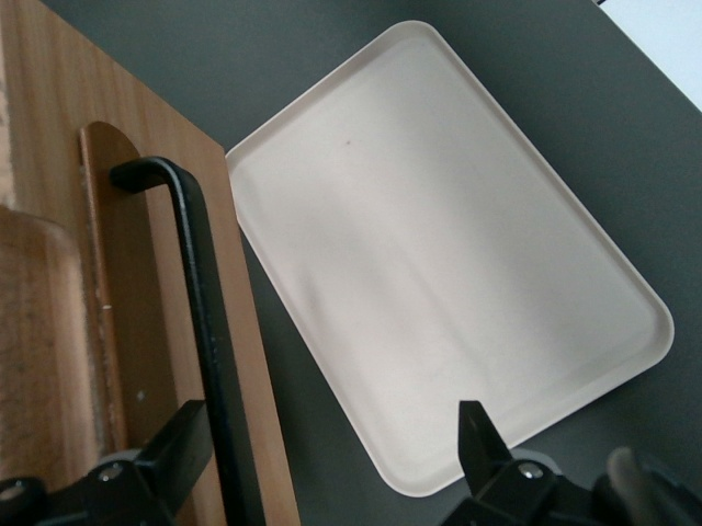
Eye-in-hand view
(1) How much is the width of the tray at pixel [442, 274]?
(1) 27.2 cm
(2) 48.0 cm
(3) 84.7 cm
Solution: (1) 27.2 cm
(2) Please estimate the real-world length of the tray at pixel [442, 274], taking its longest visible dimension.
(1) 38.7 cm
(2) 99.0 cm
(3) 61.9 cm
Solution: (1) 38.7 cm
